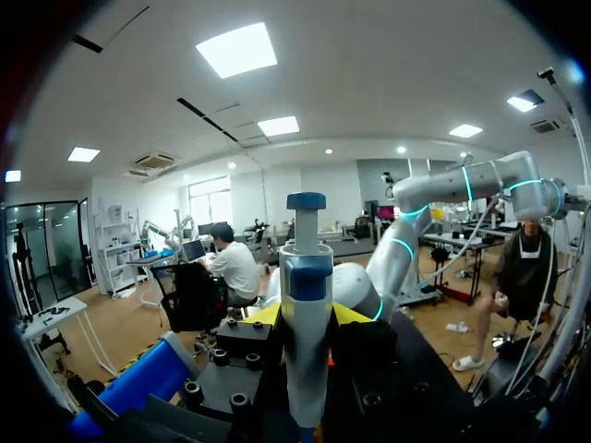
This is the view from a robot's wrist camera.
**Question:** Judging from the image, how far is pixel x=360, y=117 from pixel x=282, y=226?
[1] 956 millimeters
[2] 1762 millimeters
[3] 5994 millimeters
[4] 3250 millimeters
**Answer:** [4]

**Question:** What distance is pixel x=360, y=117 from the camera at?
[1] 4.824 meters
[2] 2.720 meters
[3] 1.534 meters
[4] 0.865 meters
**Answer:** [2]

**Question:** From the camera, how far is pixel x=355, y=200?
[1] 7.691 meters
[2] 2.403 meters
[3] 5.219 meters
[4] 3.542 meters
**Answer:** [3]

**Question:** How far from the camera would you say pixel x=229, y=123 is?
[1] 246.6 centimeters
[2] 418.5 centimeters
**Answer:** [1]

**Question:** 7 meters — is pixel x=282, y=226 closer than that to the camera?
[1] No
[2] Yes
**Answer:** [2]

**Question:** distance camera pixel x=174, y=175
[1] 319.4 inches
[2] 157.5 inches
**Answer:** [2]

